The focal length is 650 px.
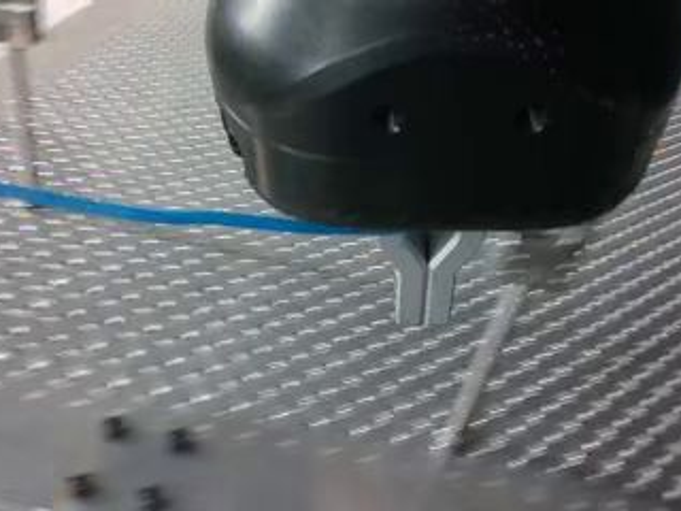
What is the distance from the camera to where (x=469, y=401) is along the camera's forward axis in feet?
0.994

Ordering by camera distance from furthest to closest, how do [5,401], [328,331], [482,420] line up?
[328,331] > [482,420] > [5,401]

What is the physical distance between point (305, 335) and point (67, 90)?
1.106 feet

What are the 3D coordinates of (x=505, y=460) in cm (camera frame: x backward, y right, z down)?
(-31.4, 8.1, 10.1)

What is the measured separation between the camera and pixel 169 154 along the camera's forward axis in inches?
19.69

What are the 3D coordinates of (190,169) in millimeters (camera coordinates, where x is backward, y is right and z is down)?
(-488, -111, -64)

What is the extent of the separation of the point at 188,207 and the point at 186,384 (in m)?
0.158

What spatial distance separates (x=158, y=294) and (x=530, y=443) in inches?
8.65

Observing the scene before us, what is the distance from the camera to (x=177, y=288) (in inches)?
15.01

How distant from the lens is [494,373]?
36.2 cm

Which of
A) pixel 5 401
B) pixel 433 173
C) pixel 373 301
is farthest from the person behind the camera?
pixel 373 301

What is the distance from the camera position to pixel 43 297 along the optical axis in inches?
14.24

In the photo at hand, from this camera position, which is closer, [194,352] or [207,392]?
[207,392]

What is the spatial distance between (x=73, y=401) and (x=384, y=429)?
0.485 feet

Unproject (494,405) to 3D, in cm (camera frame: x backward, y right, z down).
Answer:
(-34.2, 8.3, 8.1)

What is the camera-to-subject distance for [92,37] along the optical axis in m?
0.656

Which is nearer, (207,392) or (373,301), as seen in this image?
(207,392)

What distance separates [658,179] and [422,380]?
1.239 feet

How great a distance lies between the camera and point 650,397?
36.4 cm

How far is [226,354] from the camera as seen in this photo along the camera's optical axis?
34.5cm

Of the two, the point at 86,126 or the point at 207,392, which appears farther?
the point at 86,126

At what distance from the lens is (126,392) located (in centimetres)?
31.7

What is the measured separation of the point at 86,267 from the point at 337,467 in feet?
0.632
